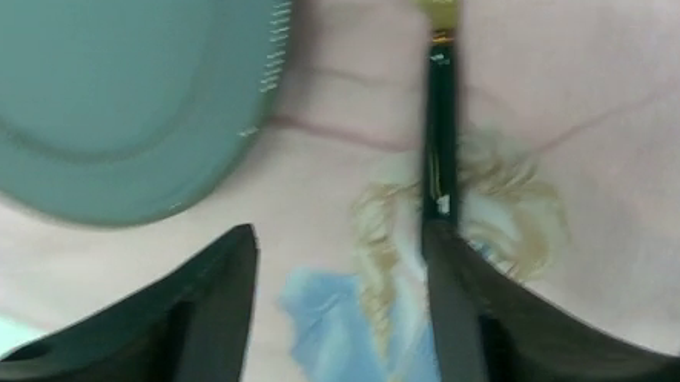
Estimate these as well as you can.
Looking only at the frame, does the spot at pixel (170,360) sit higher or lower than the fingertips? In the frame, the spot at pixel (170,360) appears lower than the fingertips.
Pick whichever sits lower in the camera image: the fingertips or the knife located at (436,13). The fingertips are lower in the camera image.
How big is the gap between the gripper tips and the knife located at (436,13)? Close to 7.9 cm.
